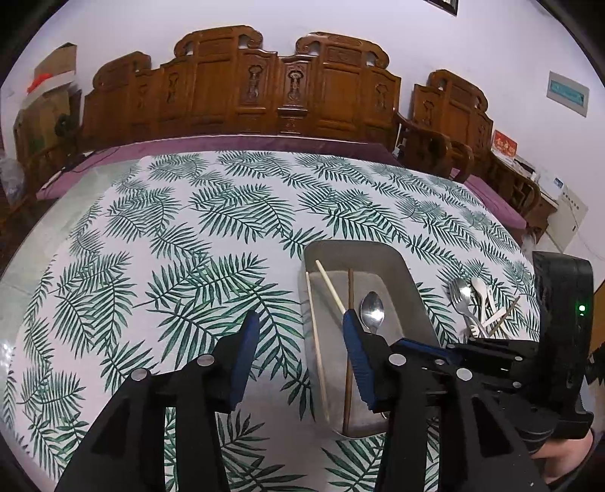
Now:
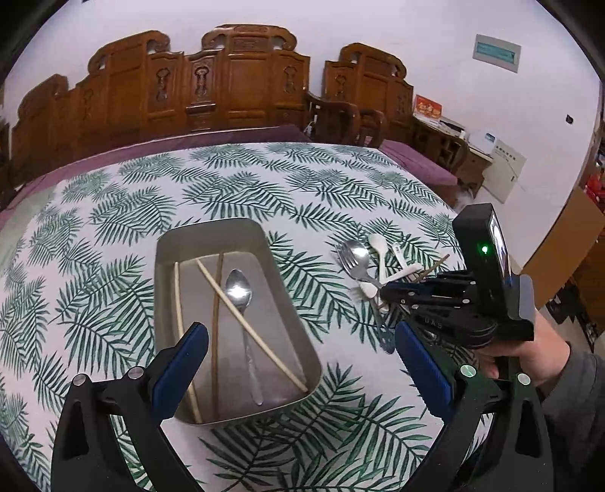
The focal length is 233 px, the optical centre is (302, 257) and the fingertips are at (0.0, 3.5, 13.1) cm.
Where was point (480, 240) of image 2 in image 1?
[579, 297]
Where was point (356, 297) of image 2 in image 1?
[460, 331]
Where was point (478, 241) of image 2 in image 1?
[578, 298]
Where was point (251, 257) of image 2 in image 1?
[377, 279]
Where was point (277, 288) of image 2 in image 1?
[411, 315]
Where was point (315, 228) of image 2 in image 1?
[427, 261]
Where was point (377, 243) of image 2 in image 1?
[480, 287]
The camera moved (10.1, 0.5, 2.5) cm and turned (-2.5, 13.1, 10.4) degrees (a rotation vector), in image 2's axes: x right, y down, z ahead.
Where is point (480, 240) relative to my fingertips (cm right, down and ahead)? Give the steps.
Same point in image 1: (579, 297)
Lens distortion: too large to triangulate
Depth by eye ≈ 13.3 cm
Right of the camera ≈ 13.0 cm
Down from the camera ≈ -1.2 cm
From the fingertips = (right, down, depth) - fingertips = (13.0, -1.2, 13.3) - (0.0, 3.5, 13.1) = (13.0, -4.7, 0.2) cm
Between the fingers? no
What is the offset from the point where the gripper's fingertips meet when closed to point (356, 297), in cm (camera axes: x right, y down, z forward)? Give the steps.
Same point in image 1: (460, 331)
Lens distortion: too large to triangulate
Depth by eye ≈ 27.9 cm
Right of the camera ≈ 6.7 cm
Down from the camera ≈ 5.0 cm
From the fingertips = (right, down, depth) - fingertips = (6.7, 5.0, 27.9) - (0.0, 3.5, 13.1) = (6.7, 1.5, 14.8) cm
Between the fingers? no
